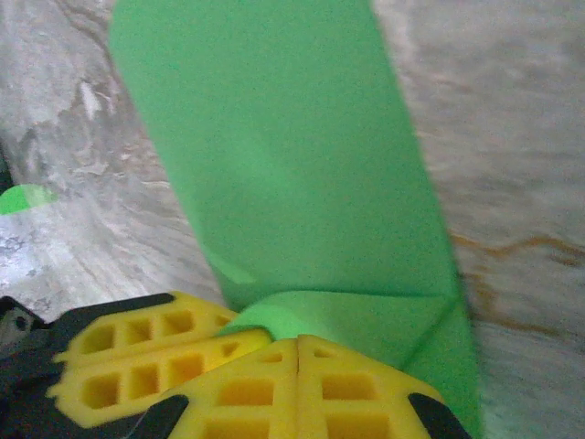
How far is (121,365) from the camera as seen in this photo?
108mm

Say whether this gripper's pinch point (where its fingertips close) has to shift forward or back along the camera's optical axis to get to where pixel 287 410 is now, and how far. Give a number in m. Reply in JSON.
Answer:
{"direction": "back", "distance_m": 0.034}

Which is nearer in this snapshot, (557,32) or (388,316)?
(557,32)

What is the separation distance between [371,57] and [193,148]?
0.243ft

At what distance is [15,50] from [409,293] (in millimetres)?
305

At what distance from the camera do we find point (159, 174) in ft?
0.493

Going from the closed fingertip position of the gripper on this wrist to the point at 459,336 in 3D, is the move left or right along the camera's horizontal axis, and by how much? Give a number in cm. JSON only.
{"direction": "right", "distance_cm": 3.3}

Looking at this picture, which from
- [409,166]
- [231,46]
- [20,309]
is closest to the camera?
[409,166]

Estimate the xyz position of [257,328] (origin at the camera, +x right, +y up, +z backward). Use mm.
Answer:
(-12, -35, -114)

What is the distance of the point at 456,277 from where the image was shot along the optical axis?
70 millimetres

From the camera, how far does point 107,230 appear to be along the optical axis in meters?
0.234

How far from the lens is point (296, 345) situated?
0.278 feet

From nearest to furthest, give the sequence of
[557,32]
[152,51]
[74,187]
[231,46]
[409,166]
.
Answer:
1. [557,32]
2. [409,166]
3. [231,46]
4. [152,51]
5. [74,187]

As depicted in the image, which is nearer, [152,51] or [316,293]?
[316,293]

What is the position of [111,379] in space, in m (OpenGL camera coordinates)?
(-0.055, -0.048, -0.107)

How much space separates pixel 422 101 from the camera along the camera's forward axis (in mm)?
64

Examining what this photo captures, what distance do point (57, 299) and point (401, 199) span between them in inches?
26.64

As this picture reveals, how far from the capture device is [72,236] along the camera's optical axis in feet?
1.061

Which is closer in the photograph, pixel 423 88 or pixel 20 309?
pixel 423 88

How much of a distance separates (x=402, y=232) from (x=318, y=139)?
2.9 cm

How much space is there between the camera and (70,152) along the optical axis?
9.25 inches

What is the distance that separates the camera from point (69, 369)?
0.107m

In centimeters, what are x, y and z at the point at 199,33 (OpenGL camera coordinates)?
(-2.6, 5.2, -9.8)

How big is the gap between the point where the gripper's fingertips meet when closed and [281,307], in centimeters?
1.5

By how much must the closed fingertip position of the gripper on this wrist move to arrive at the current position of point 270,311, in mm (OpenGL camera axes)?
(-8, 8, -14)

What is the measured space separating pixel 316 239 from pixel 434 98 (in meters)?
0.046

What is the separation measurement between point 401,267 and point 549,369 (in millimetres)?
32
